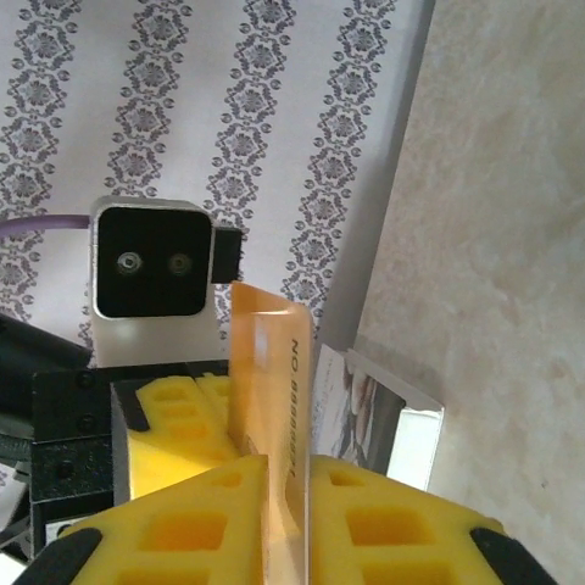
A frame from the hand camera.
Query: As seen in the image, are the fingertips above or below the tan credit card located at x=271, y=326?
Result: below
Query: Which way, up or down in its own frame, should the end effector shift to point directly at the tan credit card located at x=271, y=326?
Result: up
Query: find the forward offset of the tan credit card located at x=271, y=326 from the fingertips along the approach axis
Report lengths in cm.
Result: 1.3 cm
